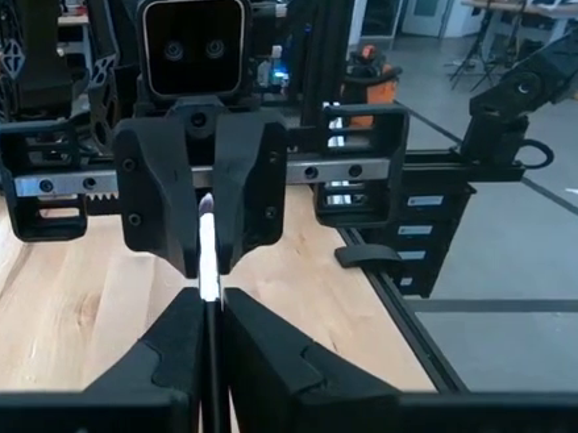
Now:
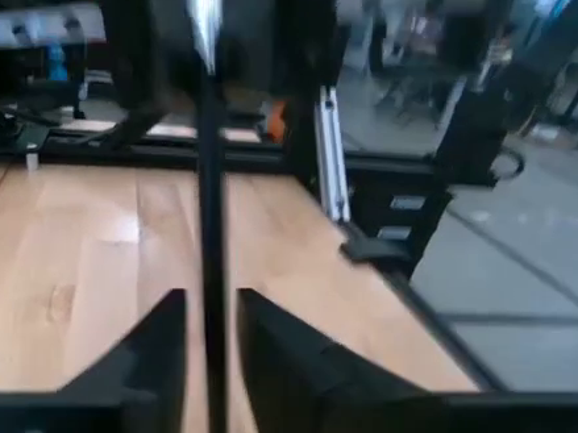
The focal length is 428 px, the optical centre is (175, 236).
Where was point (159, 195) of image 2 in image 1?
hidden
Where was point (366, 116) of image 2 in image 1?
[440, 88]
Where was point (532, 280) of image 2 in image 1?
out of view
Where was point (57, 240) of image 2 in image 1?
[90, 257]
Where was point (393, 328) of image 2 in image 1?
[365, 324]
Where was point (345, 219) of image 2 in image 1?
hidden
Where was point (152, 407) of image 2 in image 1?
on the gripper
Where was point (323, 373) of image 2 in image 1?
on the gripper
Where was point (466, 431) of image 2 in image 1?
on the gripper
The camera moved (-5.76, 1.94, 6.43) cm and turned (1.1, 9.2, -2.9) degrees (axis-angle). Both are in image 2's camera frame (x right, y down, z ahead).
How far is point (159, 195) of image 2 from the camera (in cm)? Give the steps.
Match in image 1: hidden, so can't triangulate
Estimated depth ≈ 43.9 cm
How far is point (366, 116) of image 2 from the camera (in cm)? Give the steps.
Match in image 1: (440, 88)
Lens distortion: small
With the camera's turn undone = (440, 88) rotated by (-1.1, -9.2, 2.9) degrees = (358, 119)
Disparity in x = 358 − 366 = -8 px, too small to triangulate
Estimated depth ≈ 380.1 cm
